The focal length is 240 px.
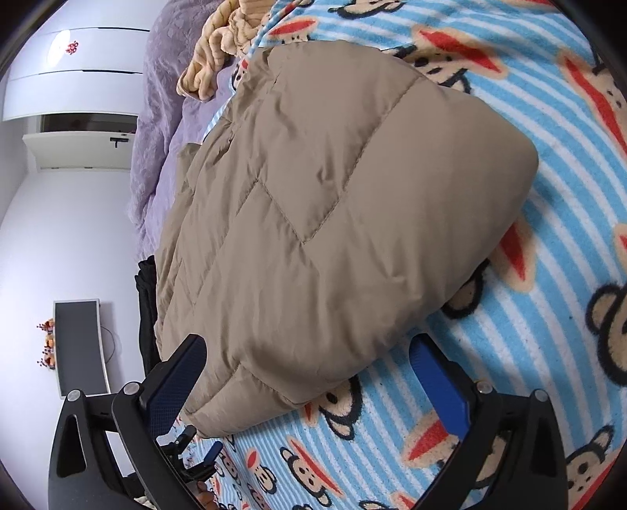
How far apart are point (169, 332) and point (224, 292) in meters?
0.155

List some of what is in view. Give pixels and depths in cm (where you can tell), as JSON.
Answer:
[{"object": "black garment", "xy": [147, 306], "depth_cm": 58.5}, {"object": "monitor", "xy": [78, 345]}]

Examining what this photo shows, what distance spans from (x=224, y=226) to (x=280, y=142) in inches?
2.69

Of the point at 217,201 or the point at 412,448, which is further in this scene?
the point at 217,201

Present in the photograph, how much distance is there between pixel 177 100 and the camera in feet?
1.650

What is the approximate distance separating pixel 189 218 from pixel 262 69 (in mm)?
155

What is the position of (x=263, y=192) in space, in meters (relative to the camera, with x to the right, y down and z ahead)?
(-0.023, -0.040, 0.125)

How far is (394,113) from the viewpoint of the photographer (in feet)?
0.236

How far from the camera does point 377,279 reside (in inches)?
3.32

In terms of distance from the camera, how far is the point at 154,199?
0.693m

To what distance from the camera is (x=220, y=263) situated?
154mm

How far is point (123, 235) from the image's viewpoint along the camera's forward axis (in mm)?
1834

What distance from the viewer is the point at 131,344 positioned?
4.813 feet

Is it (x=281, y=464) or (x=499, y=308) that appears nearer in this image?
(x=499, y=308)

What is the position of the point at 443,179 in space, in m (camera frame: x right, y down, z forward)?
(0.043, -0.027, 0.064)

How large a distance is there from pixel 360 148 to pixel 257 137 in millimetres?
79

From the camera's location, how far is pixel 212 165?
177mm
